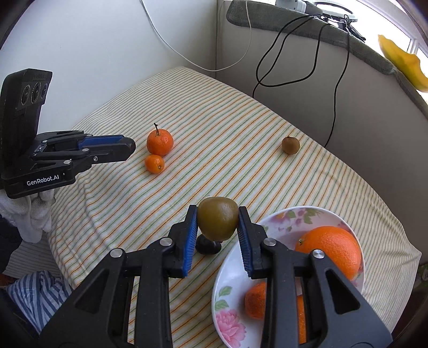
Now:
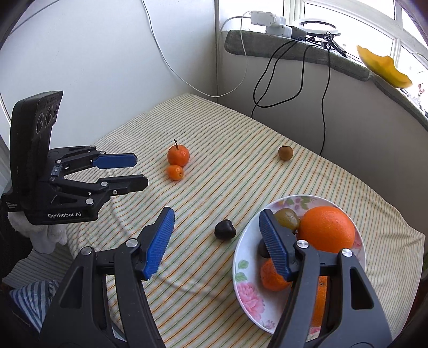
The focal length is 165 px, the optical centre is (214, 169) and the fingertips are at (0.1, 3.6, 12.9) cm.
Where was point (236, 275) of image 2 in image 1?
[215, 303]
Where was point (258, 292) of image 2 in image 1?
[239, 319]
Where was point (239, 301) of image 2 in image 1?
[217, 330]
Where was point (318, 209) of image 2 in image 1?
[324, 229]
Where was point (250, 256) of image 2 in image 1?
[235, 281]
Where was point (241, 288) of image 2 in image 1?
[221, 317]
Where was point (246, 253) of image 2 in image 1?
[230, 277]
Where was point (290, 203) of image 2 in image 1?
[291, 217]
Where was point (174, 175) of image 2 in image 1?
[152, 168]
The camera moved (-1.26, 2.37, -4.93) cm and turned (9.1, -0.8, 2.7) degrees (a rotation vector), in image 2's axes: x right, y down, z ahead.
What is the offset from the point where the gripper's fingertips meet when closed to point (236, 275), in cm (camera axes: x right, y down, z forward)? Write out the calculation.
In image 1: (215, 303)
Lens distortion: too large to triangulate
Depth ≈ 13.2 cm
Right of the camera ≈ 2.0 cm
Down from the camera ≈ 10.0 cm
Offset = (right, down, depth) - fingertips = (2.0, 10.0, 13.2) - (0.1, 3.6, 12.9) = (1.9, 6.4, 0.3) cm
Between the fingers? no
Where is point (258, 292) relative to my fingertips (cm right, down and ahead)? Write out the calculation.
In image 1: (239, 319)
Lens distortion: too large to triangulate
Depth ≈ 12.7 cm
Right of the camera ≈ 4.3 cm
Down from the camera ≈ 12.4 cm
Offset = (right, down, depth) - fingertips = (4.3, 12.4, 12.7) - (0.1, 3.6, 12.9) = (4.2, 8.8, -0.2) cm
Between the fingers? no
